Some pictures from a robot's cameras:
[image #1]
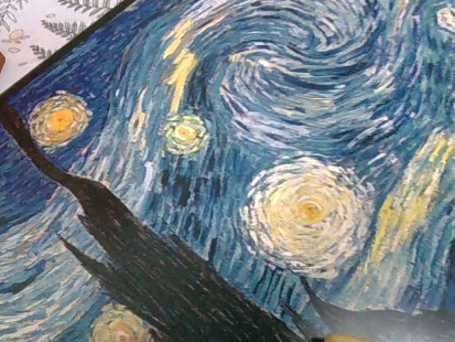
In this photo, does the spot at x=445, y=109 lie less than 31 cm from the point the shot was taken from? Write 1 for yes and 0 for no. 1
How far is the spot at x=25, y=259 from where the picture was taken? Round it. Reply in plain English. Close to 11 cm.
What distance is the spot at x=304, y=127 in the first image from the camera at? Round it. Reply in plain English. The camera is 13 cm from the spot at x=304, y=127 in the first image.
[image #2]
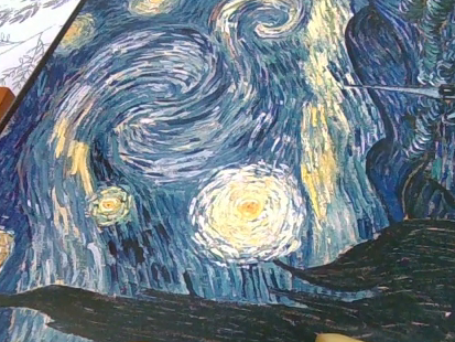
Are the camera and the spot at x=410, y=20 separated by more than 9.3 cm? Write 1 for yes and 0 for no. 1
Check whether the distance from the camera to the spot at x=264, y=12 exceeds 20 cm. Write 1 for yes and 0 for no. 0
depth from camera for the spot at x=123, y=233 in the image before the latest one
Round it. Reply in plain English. 11 cm, roughly.
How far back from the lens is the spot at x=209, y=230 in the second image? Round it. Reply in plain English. It's 11 cm away.
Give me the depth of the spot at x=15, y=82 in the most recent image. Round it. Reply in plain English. It's roughly 28 cm from the lens.
